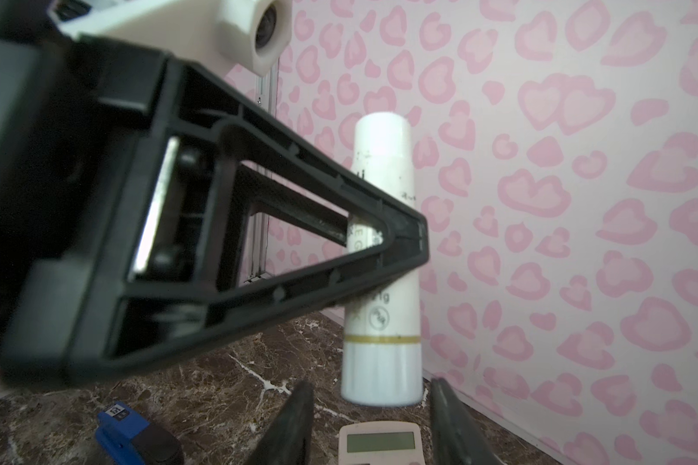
Compared with the blue stapler at (x=132, y=436), which side is the pink-keyed calculator at (x=380, y=442) on in the image, left or right?
right
Should the gripper be moved down or up in the picture so that it moves toward the pink-keyed calculator at (x=380, y=442)?
down
Is 0.06 m forward too short, in the sense that the gripper's fingertips would stop short of the blue stapler at (x=132, y=436)?
yes
What's the vertical direction in the image for the gripper to retreat from the blue stapler at (x=132, y=436)?
up
